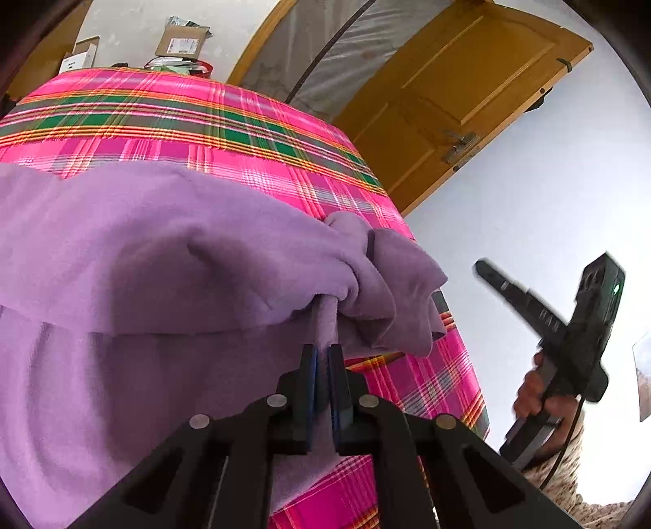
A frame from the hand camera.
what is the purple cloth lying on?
a pink checked bed cover
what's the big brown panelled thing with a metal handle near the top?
a wooden door
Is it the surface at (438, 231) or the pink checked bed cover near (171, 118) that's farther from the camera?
The surface at (438, 231).
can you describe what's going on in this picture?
the view is tilted in a room with white walls, and a black gripper is reaching over a bed where a bunched-up purple cloth lies on a bright covering. on the right, someone's hand is holding a black handheld device with a cable. a wooden door and a few boxes are in the background.
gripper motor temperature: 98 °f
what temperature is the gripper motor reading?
the gripper motor is reading 98 °f.
